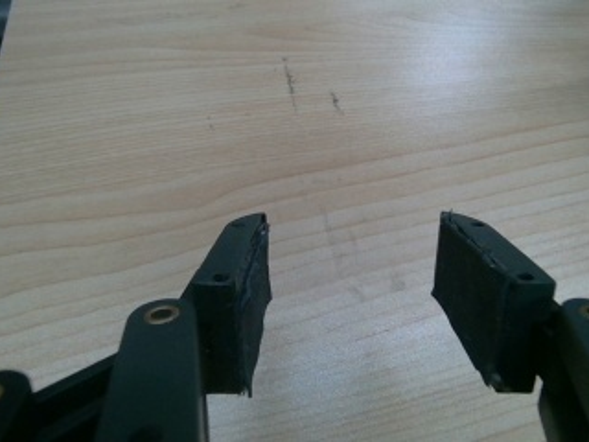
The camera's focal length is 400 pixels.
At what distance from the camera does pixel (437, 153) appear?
190 millimeters

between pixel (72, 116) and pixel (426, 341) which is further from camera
pixel (72, 116)

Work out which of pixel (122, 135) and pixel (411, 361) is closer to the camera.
pixel (411, 361)

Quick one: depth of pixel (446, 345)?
144 millimeters

